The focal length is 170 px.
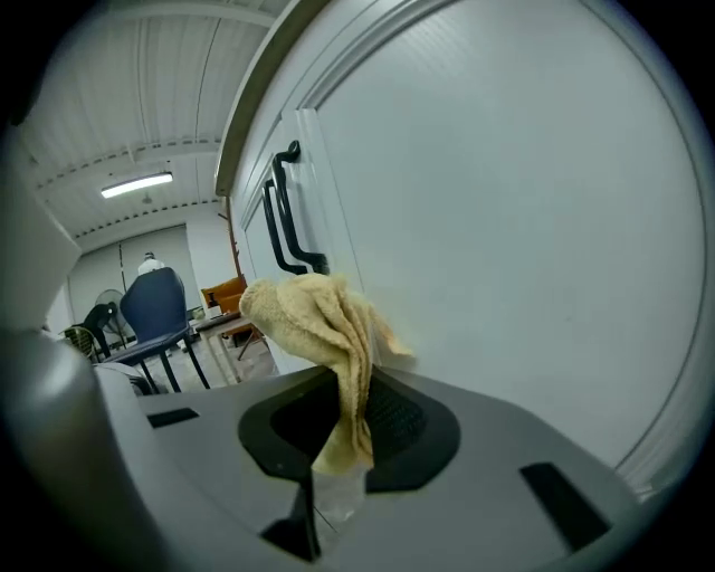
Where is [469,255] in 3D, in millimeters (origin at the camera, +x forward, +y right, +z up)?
(67, 50, 12)

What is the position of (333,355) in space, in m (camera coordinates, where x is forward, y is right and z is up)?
(0.091, -0.014, -0.042)

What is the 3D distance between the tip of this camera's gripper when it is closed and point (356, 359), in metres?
0.021

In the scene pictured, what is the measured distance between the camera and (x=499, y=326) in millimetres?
63

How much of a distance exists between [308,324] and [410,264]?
0.213 ft

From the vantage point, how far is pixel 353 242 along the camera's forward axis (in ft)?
0.367

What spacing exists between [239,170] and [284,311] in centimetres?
35.6

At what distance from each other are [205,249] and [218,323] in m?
3.753

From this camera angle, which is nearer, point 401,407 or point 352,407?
point 401,407

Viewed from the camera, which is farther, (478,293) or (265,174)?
(265,174)

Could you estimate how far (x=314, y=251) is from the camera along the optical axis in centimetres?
14.3

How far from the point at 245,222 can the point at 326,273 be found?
27.9 centimetres

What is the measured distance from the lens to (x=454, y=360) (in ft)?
0.271

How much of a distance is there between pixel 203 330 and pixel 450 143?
0.856 m

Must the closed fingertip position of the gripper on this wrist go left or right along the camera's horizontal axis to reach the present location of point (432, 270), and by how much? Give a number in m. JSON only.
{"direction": "right", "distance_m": 0.045}

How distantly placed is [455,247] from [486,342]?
0.049m

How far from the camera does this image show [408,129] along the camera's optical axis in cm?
6.6

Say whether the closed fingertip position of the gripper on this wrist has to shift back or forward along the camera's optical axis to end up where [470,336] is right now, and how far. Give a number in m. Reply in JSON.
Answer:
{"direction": "back", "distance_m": 0.033}

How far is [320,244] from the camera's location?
5.30 inches

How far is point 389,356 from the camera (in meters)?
0.124

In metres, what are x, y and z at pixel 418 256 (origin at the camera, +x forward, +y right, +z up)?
(0.084, 0.031, 0.014)

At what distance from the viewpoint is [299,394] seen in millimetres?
64

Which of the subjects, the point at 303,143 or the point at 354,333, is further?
the point at 303,143

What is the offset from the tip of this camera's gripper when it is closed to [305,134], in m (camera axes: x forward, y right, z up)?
(0.008, -0.038, 0.181)

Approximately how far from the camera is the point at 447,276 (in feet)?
0.250

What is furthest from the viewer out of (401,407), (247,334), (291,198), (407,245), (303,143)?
(247,334)

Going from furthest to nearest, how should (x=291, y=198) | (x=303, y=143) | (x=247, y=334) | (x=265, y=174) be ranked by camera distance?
(x=247, y=334)
(x=265, y=174)
(x=291, y=198)
(x=303, y=143)
